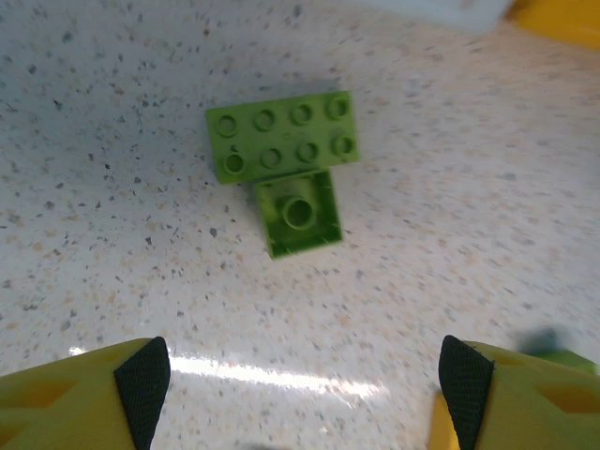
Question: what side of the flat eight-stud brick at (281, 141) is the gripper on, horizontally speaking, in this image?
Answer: right

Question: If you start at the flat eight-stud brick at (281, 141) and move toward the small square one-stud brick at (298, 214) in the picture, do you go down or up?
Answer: down

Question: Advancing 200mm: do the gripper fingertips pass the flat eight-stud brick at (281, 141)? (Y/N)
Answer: Y

